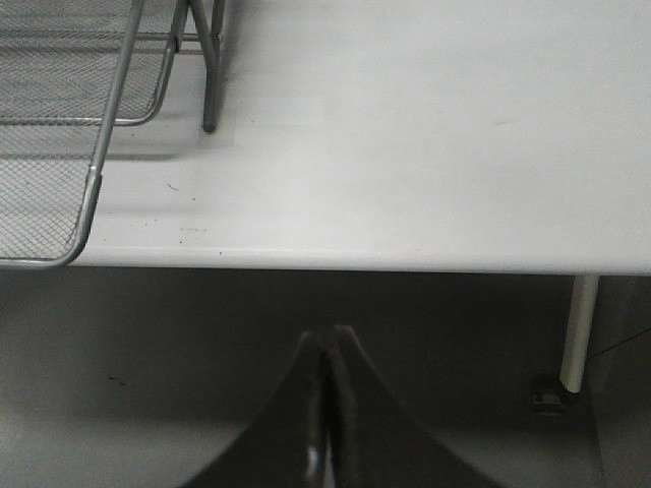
3D distance between pixel (636, 227) and pixel (116, 232) (centimetres)	38.8
true distance pixel (543, 18) to pixel (625, 142) (centimetres)	14.3
distance pixel (315, 415) to pixel (442, 180) (centimetres)	33.7
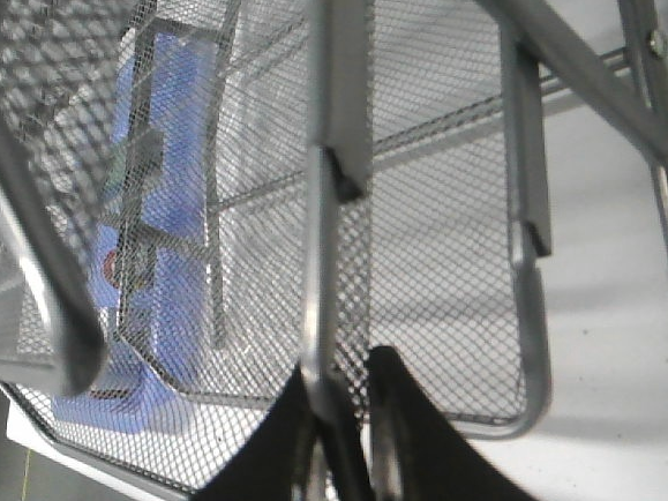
3D distance between pixel (94, 68) and pixel (543, 427) (centimetres)	18.9
true distance pixel (9, 188) to pixel (612, 476) (centimetres)	18.4
distance pixel (458, 335) to pixel (597, 282) (centimetres)	6.0
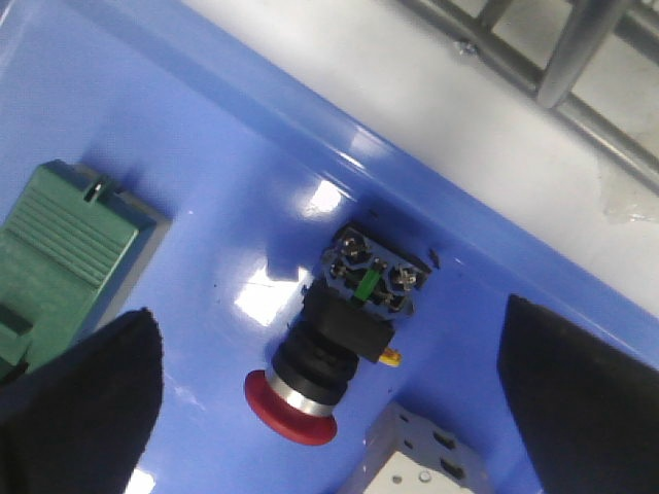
3D distance between pixel (134, 30) and pixel (182, 453) (centimetres)	16.8
true distance pixel (342, 223) to pixel (377, 334) (centimetres)	4.6
distance pixel (517, 274) to pixel (127, 213) (centimetres)	14.2
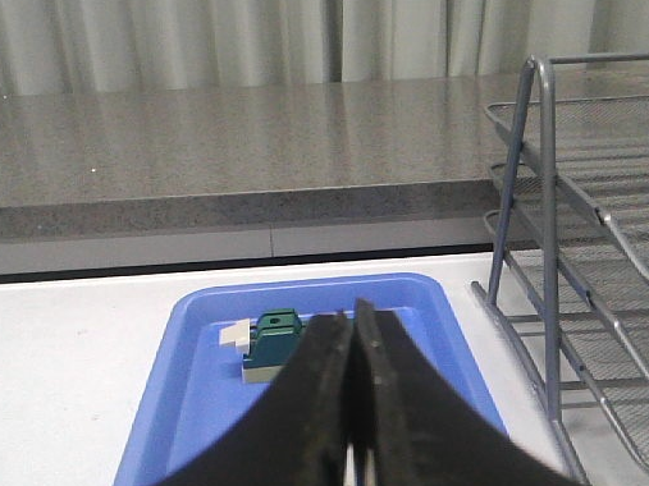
3D distance between pixel (370, 448) and pixel (374, 18) (centimetres)	118.2
true distance pixel (109, 408) to pixel (305, 296) (centimetres)	20.7
distance pixel (636, 30) to pixel (584, 289) (centimetres)	100.8
